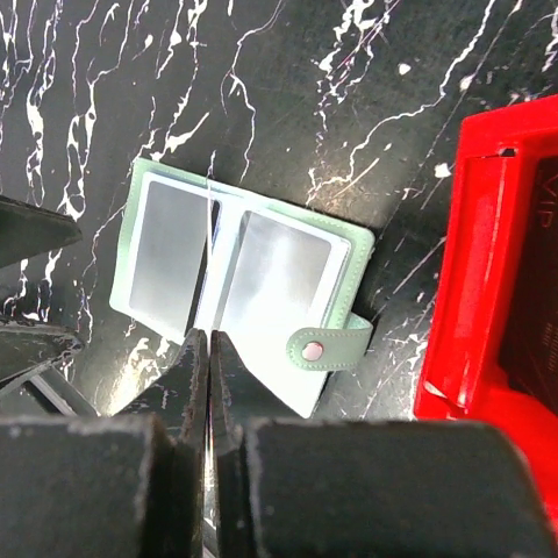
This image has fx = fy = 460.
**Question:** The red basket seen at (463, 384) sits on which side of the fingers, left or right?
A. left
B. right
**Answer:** B

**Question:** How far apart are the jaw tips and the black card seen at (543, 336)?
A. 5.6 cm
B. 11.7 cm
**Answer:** B

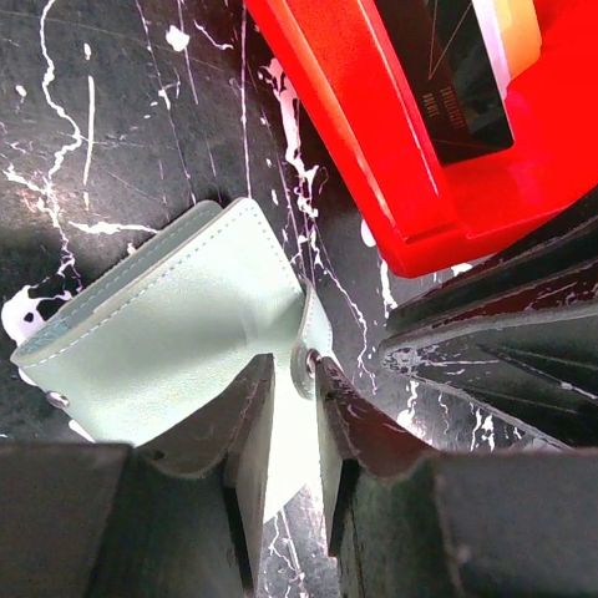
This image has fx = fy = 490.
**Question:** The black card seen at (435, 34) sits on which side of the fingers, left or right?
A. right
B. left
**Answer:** A

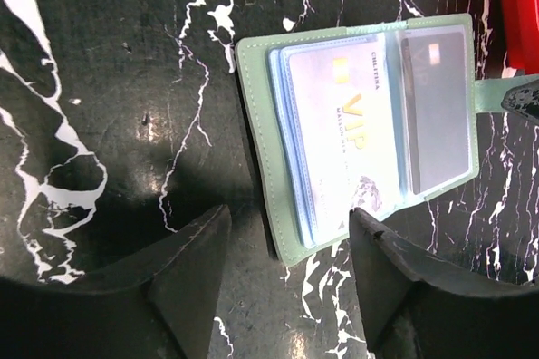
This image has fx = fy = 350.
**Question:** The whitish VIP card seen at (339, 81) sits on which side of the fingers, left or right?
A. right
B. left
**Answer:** A

